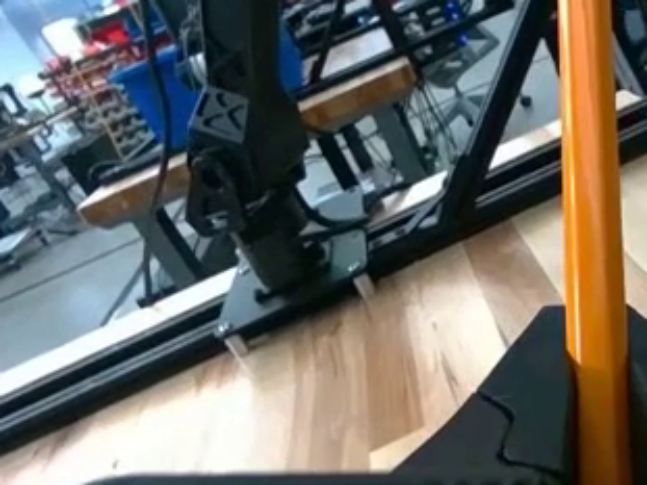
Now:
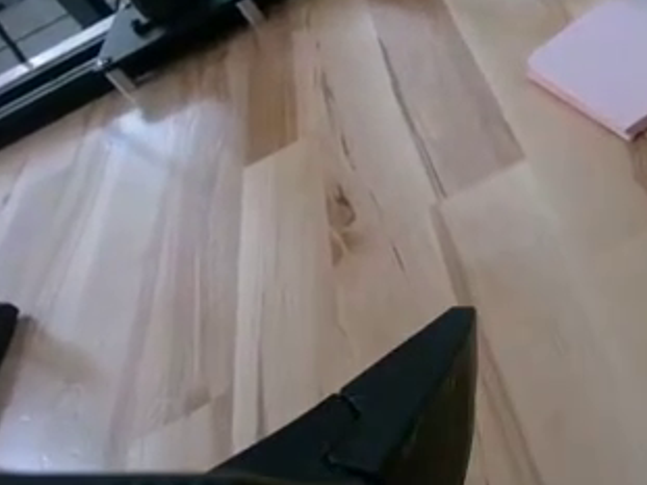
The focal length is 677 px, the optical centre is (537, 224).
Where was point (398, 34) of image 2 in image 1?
[514, 320]
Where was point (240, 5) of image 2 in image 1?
[357, 281]
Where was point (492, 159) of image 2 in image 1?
hidden
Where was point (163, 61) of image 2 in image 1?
[276, 327]
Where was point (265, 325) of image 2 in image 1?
out of view
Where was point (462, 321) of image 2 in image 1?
on the gripper
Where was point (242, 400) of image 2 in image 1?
out of view
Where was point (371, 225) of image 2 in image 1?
out of view
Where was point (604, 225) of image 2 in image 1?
out of view
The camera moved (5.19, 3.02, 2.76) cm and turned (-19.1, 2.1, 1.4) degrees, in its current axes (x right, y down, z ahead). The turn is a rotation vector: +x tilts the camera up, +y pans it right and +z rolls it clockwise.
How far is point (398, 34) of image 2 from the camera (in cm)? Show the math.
Match in image 1: (514, 320)
Lens distortion: small
Corrected for the turn = (514, 320) rotated by (19.1, -2.1, -1.4) degrees = (488, 93)
Shift in x = 488 - 398 = 90 px
Pixels from centre = 488 - 537 = -49 px
Depth = (focal length * move right - pixels from centre * move ahead) / shift = (677 * 5.19 - (-49) * 2.76) / 90 = (3513.63 - (-135.24)) / 90 = 3648.87 / 90 = 40.5 cm
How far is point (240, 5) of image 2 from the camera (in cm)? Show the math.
Match in image 1: (357, 281)
Lens distortion: small
Corrected for the turn = (357, 281) rotated by (19.1, -2.1, -1.4) degrees = (323, 56)
Shift in x = 323 - 240 = 83 px
Pixels from centre = 323 - 537 = -214 px
Depth = (focal length * move right - pixels from centre * move ahead) / shift = (677 * 5.19 - (-214) * 2.76) / 83 = (3513.63 - (-590.64)) / 83 = 4104.27 / 83 = 49.4 cm
